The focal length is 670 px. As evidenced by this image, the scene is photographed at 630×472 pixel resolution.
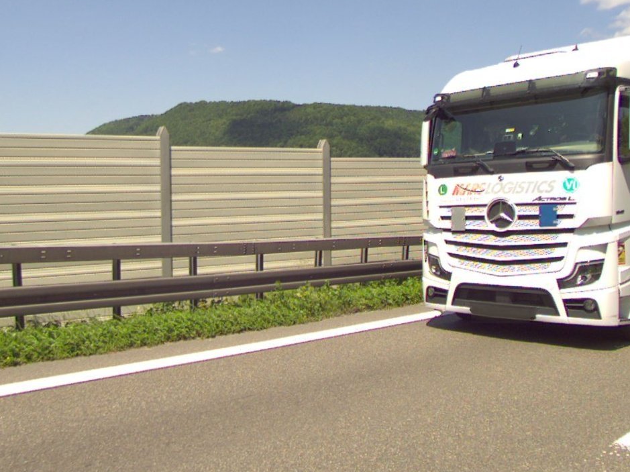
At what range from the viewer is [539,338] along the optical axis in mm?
8746

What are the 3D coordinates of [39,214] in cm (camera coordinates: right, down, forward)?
(-509, -37, 1174)

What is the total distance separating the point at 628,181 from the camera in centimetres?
842

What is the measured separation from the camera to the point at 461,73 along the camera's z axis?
981 centimetres

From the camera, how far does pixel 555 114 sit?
10611mm

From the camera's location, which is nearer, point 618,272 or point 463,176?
point 618,272

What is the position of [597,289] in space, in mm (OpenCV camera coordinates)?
(3164, 589, 8277)

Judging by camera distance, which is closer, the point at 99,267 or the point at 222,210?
the point at 99,267

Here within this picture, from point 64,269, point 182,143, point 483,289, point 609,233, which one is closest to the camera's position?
point 609,233

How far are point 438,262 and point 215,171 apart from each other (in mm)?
5769

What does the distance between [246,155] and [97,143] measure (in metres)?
3.31

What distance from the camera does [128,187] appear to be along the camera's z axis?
12686 millimetres

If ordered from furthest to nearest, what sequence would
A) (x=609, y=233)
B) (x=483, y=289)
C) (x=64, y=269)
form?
(x=64, y=269) → (x=483, y=289) → (x=609, y=233)

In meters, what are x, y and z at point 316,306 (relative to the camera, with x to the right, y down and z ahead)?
(-0.01, 1.01, 10.13)

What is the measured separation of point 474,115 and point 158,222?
628 centimetres

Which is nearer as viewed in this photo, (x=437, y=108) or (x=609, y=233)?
(x=609, y=233)

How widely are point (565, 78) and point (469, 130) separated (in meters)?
2.04

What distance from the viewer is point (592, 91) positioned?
9.86 meters

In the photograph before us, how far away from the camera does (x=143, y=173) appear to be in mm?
12861

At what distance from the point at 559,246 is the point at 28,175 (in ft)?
28.6

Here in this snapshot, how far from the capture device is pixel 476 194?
9145mm

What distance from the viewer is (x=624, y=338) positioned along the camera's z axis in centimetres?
887

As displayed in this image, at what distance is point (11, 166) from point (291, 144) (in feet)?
19.9
